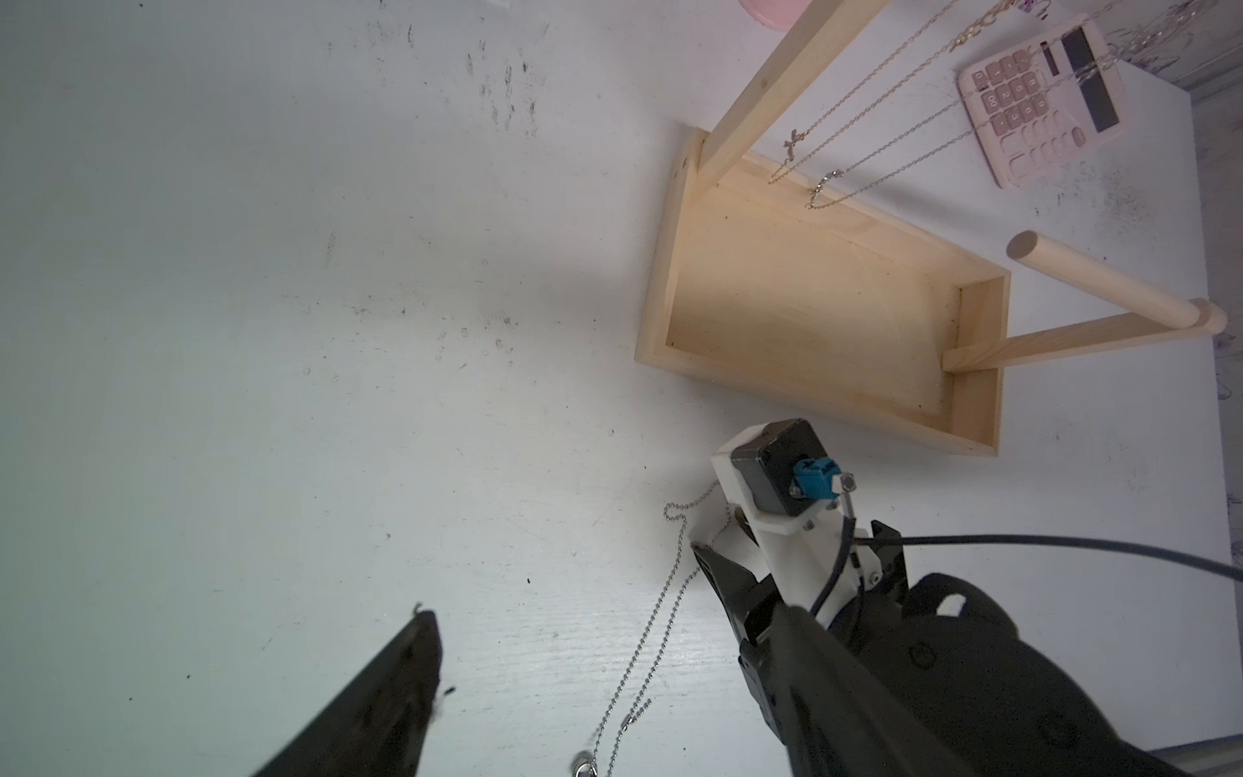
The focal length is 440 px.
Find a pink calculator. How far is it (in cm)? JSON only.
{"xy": [1051, 117], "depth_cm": 42.4}
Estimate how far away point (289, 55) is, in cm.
26.0
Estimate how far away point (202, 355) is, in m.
0.23
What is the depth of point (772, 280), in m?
0.34
